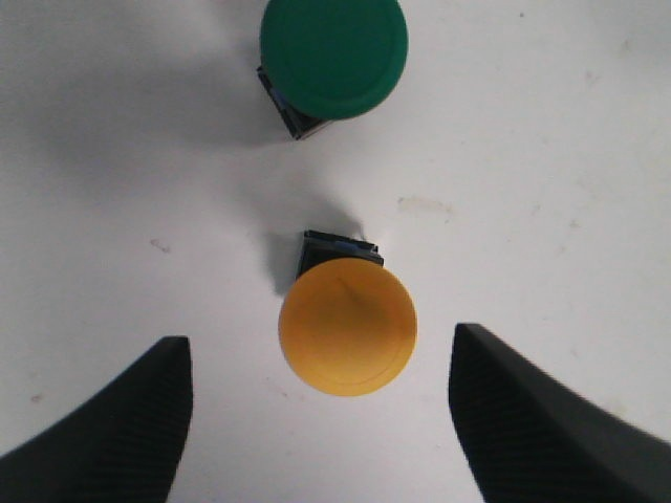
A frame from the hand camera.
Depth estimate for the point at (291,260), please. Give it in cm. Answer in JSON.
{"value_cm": 21}
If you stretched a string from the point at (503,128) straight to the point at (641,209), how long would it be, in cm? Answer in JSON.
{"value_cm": 7}
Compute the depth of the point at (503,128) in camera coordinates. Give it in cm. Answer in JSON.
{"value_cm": 22}
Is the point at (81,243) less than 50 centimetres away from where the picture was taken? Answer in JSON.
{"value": true}
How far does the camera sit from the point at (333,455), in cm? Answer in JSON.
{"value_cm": 22}
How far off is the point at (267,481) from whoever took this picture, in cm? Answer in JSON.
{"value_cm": 22}
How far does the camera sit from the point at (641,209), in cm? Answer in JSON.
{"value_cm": 23}
